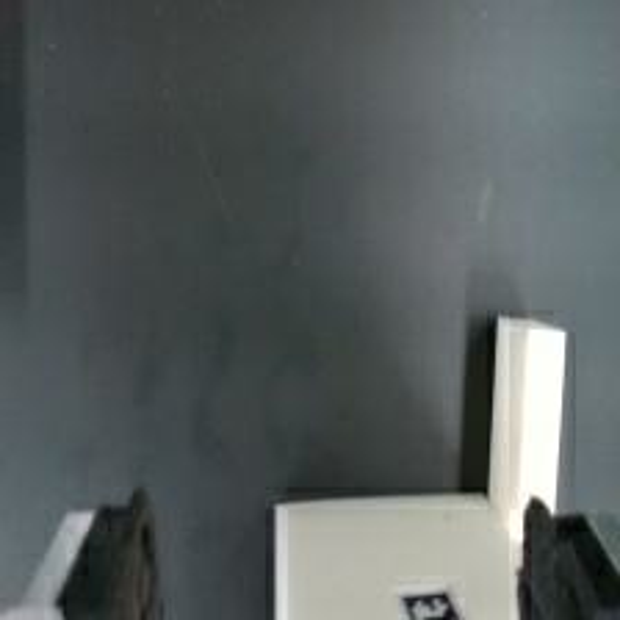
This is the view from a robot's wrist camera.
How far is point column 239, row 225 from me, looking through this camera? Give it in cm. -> 23.0
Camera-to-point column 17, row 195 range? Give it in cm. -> 21.6
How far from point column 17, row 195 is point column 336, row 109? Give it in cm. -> 16.1
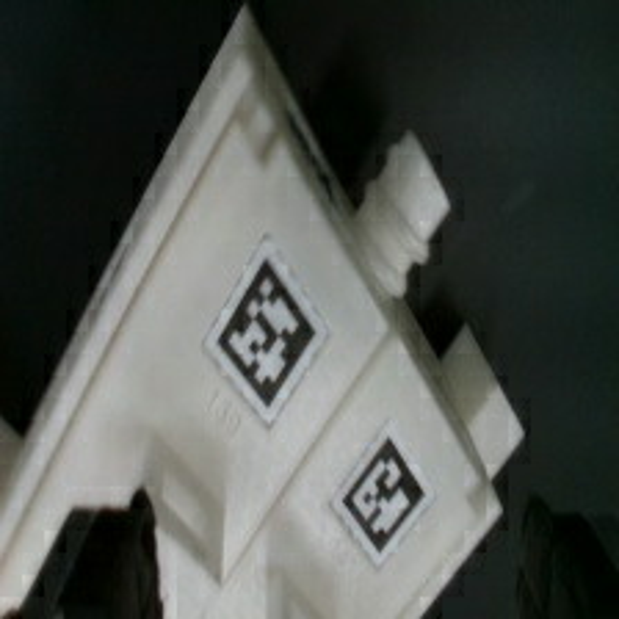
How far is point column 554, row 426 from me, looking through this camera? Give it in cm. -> 22.1
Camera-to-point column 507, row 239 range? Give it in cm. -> 19.0
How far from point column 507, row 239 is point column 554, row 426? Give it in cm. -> 7.0
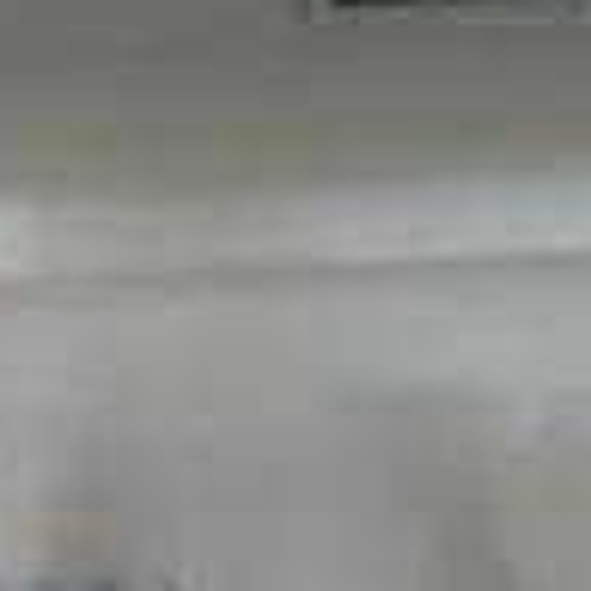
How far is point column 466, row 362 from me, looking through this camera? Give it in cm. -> 7.1
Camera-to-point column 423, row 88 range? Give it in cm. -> 7.3
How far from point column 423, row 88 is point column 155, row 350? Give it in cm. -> 2.3
